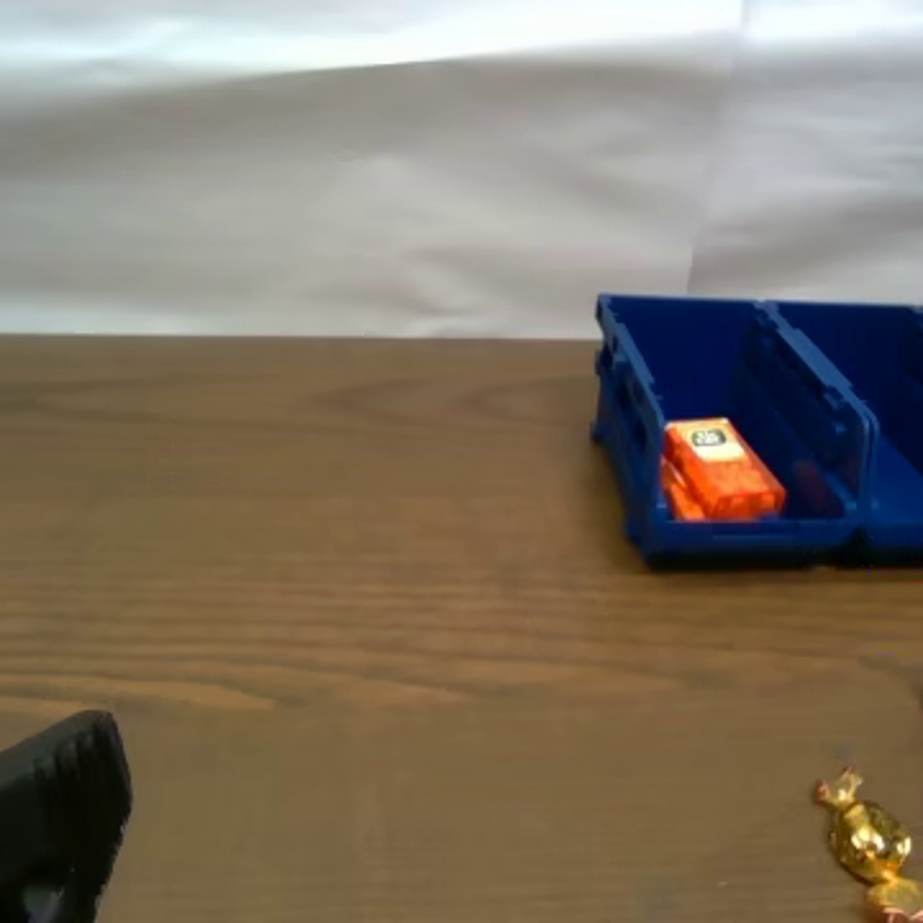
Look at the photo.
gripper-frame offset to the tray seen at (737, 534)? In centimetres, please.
Right 8.7 cm, down 12.5 cm, forward 26.2 cm.
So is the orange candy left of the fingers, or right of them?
Right.
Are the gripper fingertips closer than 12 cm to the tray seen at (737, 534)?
No.
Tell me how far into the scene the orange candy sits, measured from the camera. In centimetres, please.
39.2 cm.
